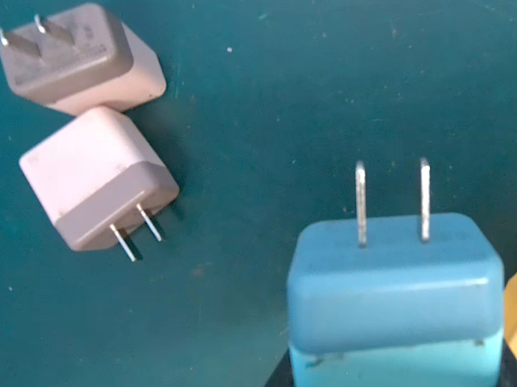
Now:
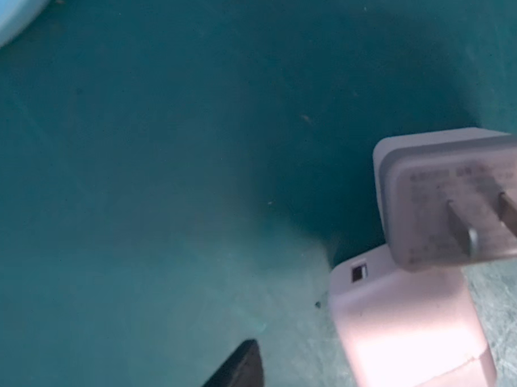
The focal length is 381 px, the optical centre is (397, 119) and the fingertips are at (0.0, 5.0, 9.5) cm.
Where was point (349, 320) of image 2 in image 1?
[30, 166]
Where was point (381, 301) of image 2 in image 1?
[48, 148]
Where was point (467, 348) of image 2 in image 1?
[121, 161]
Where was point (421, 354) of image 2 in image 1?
[85, 173]
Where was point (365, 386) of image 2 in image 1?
[46, 208]
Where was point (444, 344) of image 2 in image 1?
[96, 159]
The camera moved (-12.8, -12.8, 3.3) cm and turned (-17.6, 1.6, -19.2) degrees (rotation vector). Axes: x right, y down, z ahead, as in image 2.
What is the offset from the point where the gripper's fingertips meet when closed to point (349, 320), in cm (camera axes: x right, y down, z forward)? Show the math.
Match in image 1: (30, 166)
Lens distortion: small
Without the rotation = (30, 166) rotated by (17.6, -1.6, 19.2) degrees = (11, -89)
Shift in y = -89 − 320 = -409 px
Pixels from centre = -89 − 119 = -208 px
Depth = (focal length × move down − pixels from centre × move ahead) ÷ shift = (381 × (-12.8) − (-208) × 3.3) ÷ (-409) = (-4876.8 − (-686.4)) ÷ (-409) = -4190.4 ÷ (-409) = 10.2 cm
Right of the camera ≈ -1.3 cm
Down from the camera ≈ 5.0 cm
From the fingertips = (right, down, depth) − fingertips = (-1.3, 5.0, 10.2) − (0.0, 5.0, 9.5) = (-1.3, 0.0, 0.7) cm
Would the fingertips close on that exact spot? maybe
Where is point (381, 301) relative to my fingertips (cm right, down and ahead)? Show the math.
Match in image 1: (48, 148)
Lens distortion: small
Without the rotation = (48, 148) rotated by (17.6, -1.6, 19.2) degrees = (32, -102)
Shift in y = -102 − 301 = -403 px
Pixels from centre = -102 − 119 = -221 px
Depth = (focal length × move down − pixels from centre × move ahead) ÷ shift = (381 × (-12.8) − (-221) × 3.3) ÷ (-403) = (-4876.8 − (-729.3)) ÷ (-403) = -4147.5 ÷ (-403) = 10.3 cm
Right of the camera ≈ -0.5 cm
Down from the camera ≈ 4.6 cm
From the fingertips = (right, down, depth) − fingertips = (-0.5, 4.6, 10.3) − (0.0, 5.0, 9.5) = (-0.5, -0.4, 0.8) cm
Would the fingertips close on that exact spot? maybe
